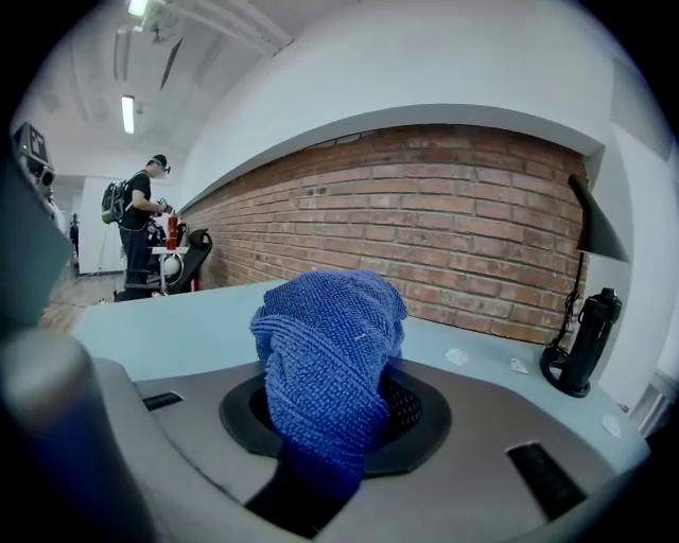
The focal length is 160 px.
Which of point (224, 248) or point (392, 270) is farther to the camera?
point (224, 248)

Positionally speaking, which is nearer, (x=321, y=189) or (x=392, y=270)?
(x=392, y=270)

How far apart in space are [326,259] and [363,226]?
0.207m

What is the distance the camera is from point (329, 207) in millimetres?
647

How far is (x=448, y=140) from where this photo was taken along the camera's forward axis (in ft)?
1.279

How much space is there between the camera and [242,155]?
31.69 inches

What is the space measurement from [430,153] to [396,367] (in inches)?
24.91

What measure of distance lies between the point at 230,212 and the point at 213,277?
2.437 feet

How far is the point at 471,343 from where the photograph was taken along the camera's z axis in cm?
33.7

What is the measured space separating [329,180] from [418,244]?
45.4 cm

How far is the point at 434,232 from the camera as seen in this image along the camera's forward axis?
45.5cm

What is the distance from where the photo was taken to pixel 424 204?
46.1 cm

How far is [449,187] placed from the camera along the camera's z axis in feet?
1.364

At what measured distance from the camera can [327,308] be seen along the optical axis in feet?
0.259

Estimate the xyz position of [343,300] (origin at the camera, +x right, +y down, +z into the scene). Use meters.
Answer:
(0.002, 0.016, 0.083)

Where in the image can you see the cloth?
(330,345)

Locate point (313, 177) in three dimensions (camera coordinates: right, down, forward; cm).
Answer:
(-12.4, -43.1, 68.1)

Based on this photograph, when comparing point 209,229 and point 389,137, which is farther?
point 209,229
